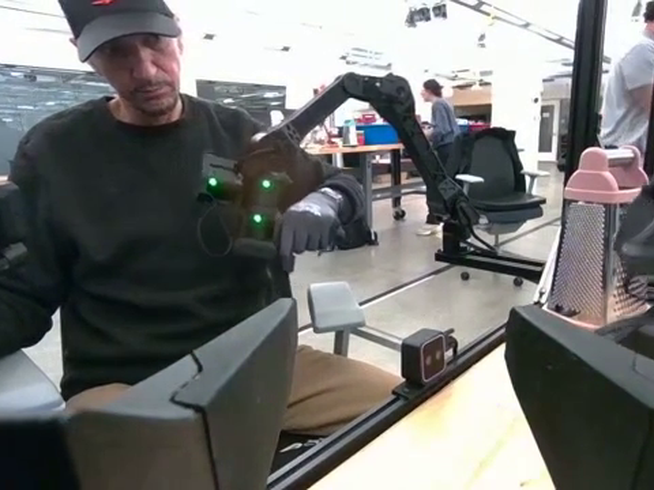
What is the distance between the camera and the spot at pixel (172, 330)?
68.8 centimeters
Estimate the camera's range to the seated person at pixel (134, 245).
65.7 centimeters
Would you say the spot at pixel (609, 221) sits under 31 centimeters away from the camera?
No
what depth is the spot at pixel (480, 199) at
336.6 centimeters
